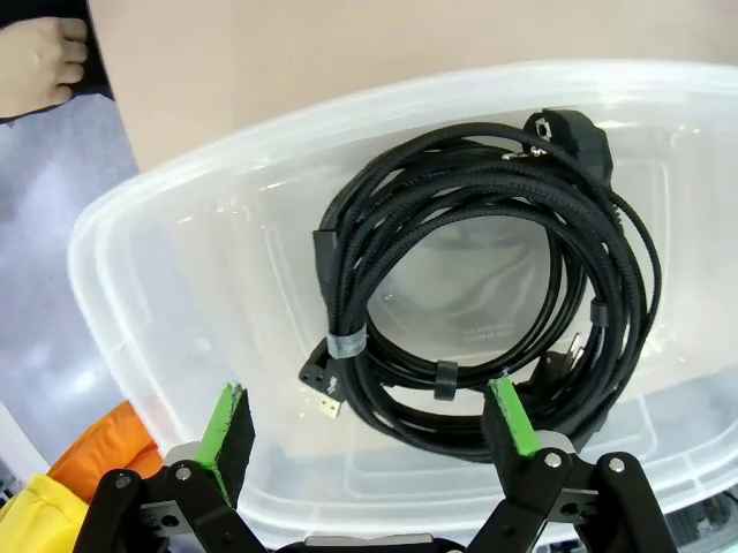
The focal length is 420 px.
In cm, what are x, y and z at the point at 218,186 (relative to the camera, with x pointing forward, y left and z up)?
(22.3, 8.5, 5.5)

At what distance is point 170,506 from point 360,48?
21.8 cm

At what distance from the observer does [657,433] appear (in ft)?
0.673

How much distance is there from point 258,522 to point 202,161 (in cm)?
20.4

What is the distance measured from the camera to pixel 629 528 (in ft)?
0.221

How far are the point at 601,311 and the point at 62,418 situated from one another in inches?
100.87

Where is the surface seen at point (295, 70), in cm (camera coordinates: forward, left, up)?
(20.7, 4.0, 11.7)

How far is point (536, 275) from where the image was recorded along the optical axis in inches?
9.02

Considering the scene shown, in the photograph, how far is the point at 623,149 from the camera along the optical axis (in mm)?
199

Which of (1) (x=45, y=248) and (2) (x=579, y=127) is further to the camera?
(1) (x=45, y=248)

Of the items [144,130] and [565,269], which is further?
[144,130]

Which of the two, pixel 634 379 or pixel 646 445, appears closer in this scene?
pixel 646 445

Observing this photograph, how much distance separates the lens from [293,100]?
21.5 centimetres

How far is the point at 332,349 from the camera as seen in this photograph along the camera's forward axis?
18.7 centimetres

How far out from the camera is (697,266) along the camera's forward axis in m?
0.221

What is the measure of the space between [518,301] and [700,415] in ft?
0.498

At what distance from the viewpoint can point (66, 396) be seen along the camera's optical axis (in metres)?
1.716

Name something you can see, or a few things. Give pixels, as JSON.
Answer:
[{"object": "clear bin", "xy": [185, 254]}, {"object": "grey band", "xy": [345, 345]}, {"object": "black tie", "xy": [446, 376]}, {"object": "gold-tipped plug", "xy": [326, 399]}]
